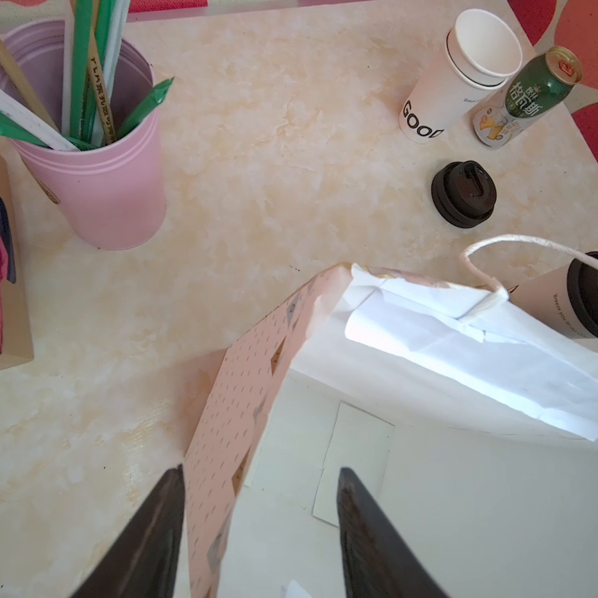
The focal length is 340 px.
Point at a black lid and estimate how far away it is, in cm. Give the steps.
Position in the image: (461, 190)
Opposite edges: (444, 167), (484, 220)
Size in pixels = sqrt((484 - 444)^2 + (220 - 167)^2) = 66 px
Actual size ≈ 8.6 cm
Distance = focal length * actual size / size in pixels = 340 * 8.6 / 66 = 44.3 cm
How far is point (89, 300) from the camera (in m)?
0.343
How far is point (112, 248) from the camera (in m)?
0.356
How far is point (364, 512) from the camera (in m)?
0.074
